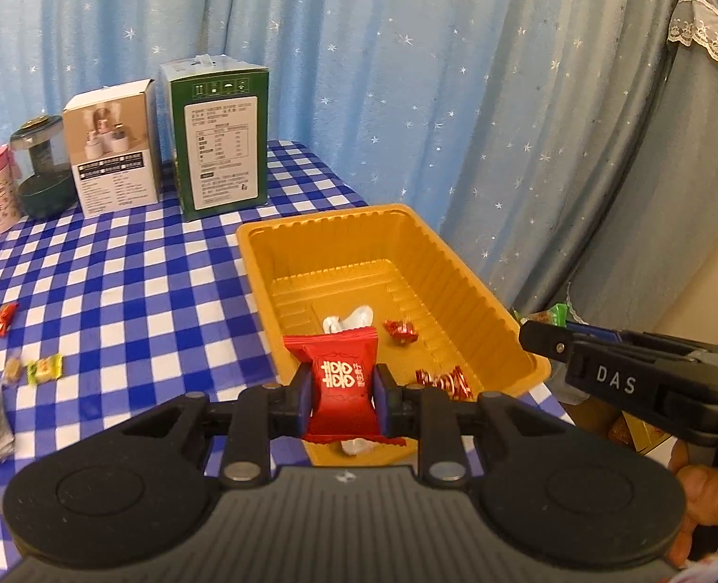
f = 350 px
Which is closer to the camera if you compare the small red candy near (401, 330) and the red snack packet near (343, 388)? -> The red snack packet
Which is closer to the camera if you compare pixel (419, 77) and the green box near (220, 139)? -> The green box near (220, 139)
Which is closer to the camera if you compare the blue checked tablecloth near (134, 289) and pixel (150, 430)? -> Pixel (150, 430)
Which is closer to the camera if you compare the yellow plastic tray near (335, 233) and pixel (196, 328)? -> Pixel (196, 328)
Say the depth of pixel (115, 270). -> 35.1 centimeters
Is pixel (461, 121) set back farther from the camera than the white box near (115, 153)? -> Yes
